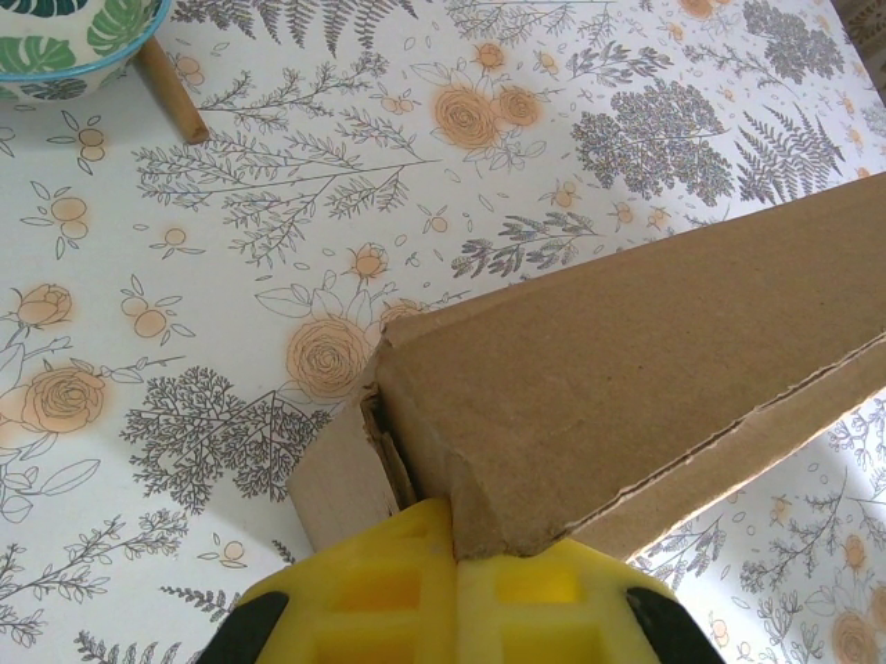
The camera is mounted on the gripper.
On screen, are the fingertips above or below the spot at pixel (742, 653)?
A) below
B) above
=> B
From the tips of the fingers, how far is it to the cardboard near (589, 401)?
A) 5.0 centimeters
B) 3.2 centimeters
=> B
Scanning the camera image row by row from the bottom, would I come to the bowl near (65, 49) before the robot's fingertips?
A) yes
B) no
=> B
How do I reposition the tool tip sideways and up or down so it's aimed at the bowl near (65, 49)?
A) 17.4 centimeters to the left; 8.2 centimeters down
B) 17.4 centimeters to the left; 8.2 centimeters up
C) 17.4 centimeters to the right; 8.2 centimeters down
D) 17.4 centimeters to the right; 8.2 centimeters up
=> B
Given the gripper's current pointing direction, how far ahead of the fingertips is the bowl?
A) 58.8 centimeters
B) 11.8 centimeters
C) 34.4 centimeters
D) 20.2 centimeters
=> D
